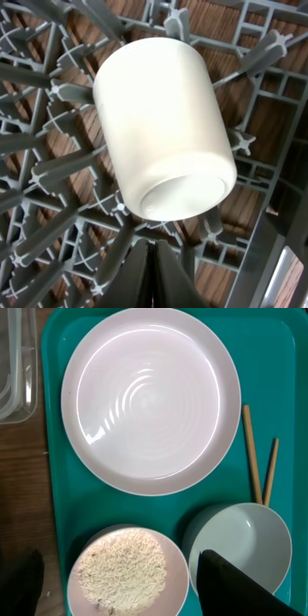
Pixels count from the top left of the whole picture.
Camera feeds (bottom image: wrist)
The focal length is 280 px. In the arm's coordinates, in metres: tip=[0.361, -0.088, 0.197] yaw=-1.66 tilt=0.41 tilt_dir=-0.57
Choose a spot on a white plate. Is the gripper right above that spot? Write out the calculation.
White plate: at (151, 398)
Where the gripper would land: (82, 476)
Error right in the image ≈ 0.071 m
Error up in the image ≈ 0.083 m
Image right, in the arm's axes = (cos(yaw), sin(yaw)) = (cos(-1.66), sin(-1.66)) = (-0.089, -0.996)
Image up, in the arm's axes = (-sin(yaw), cos(yaw)) = (0.996, -0.089)
Move = error right * image right + error up * image up = 0.071 * (-0.089, -0.996) + 0.083 * (0.996, -0.089) = (0.076, -0.078) m
Goal = tip + move = (0.361, -0.088) + (0.076, -0.078) = (0.437, -0.166) m
Distance to move = sqrt(0.076^2 + (-0.078)^2) = 0.109 m
Lined up (within 0.02 m)? 0.109 >= 0.02, so no
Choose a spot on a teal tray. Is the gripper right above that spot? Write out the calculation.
Teal tray: at (56, 505)
Where the gripper would land: (82, 476)
Error right in the image ≈ -0.027 m
Error up in the image ≈ -0.027 m
Image right, in the arm's axes = (cos(yaw), sin(yaw)) = (cos(-1.66), sin(-1.66)) = (-0.089, -0.996)
Image up, in the arm's axes = (-sin(yaw), cos(yaw)) = (0.996, -0.089)
Move = error right * image right + error up * image up = -0.027 * (-0.089, -0.996) + (-0.027) * (0.996, -0.089) = (-0.024, 0.029) m
Goal = tip + move = (0.361, -0.088) + (-0.024, 0.029) = (0.337, -0.059) m
Distance to move = sqrt((-0.024)^2 + 0.029^2) = 0.038 m
Lined up (within 0.02 m)? 0.038 >= 0.02, so no
